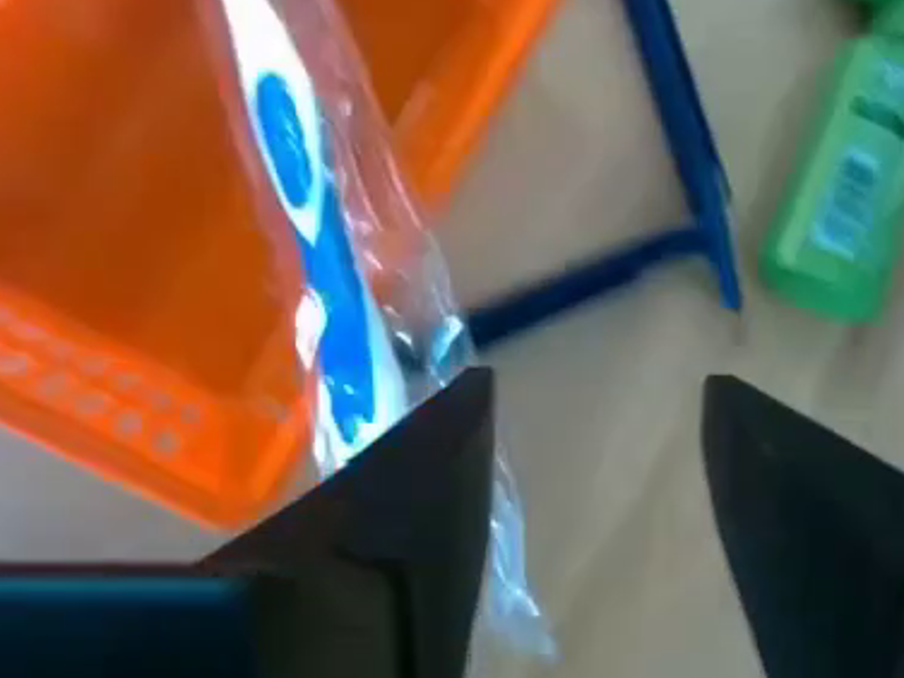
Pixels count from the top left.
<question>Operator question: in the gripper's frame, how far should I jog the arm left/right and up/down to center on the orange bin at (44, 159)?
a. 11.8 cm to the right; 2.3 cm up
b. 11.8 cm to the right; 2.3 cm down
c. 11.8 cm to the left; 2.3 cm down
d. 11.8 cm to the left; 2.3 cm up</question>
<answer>d.</answer>
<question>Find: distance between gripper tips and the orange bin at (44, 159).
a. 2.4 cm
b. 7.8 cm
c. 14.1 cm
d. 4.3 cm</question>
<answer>c.</answer>
